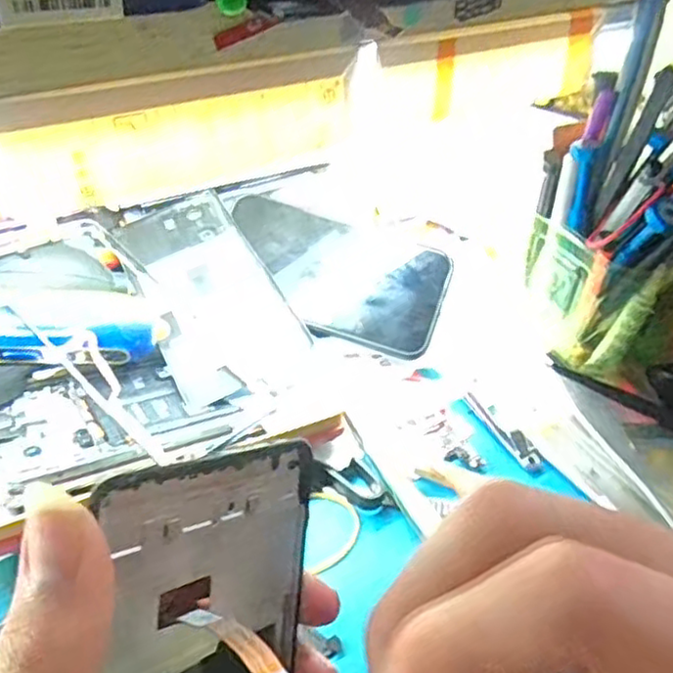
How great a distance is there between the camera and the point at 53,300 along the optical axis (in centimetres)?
34.7

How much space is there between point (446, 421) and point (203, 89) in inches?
8.69

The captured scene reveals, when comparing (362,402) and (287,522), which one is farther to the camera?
(362,402)

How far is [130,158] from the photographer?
27.1cm

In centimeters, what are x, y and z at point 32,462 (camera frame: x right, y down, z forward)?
(-13.4, 5.5, 30.2)

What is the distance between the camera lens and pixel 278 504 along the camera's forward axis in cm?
19.8

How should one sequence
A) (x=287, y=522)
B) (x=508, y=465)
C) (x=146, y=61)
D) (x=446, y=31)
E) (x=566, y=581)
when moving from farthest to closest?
(x=508, y=465)
(x=446, y=31)
(x=146, y=61)
(x=287, y=522)
(x=566, y=581)

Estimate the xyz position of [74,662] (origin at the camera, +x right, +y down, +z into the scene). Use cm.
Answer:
(-5.3, 6.6, 13.8)

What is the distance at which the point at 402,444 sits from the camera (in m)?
0.37

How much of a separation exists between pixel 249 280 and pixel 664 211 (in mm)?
224

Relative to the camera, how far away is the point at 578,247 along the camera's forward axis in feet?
1.18

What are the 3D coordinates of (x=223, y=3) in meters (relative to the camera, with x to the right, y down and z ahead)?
(-0.041, -0.121, 0.248)

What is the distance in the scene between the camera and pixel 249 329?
0.39 metres

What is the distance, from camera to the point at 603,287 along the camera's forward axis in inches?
13.93

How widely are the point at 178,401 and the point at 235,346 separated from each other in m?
0.05

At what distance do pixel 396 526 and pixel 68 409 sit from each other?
17.2 centimetres

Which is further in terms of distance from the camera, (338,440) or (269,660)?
(338,440)

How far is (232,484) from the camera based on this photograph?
0.604 feet

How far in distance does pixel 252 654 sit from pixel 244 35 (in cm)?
22.5

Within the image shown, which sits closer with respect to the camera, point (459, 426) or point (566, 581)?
point (566, 581)

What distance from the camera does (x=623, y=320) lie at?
0.36m

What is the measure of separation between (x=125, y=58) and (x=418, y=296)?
0.724 ft

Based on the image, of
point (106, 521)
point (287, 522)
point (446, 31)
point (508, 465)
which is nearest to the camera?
point (106, 521)
